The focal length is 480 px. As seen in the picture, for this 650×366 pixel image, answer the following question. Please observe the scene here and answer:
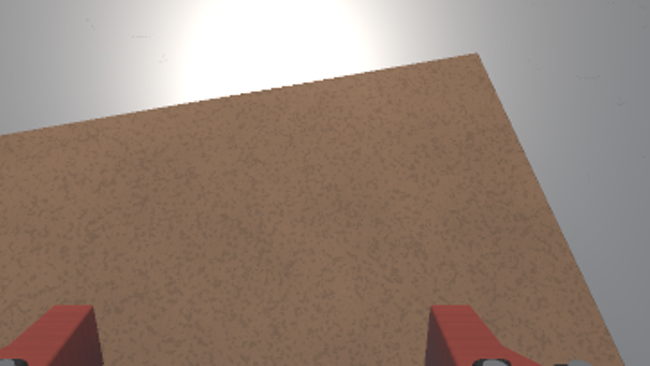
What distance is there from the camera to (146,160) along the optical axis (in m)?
0.162

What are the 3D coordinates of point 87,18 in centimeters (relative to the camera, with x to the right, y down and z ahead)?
(-11.8, -8.1, 23.6)

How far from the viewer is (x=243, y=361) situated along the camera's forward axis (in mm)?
136

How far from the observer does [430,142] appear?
6.82 inches

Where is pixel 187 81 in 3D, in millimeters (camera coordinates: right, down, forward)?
(-65, -47, 224)

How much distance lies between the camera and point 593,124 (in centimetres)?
22.8

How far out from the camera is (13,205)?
15.2cm

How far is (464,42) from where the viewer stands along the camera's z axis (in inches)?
9.64

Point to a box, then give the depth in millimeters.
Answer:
(252, 244), 152 millimeters

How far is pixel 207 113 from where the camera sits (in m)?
0.172

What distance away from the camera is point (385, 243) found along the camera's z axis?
0.155 meters
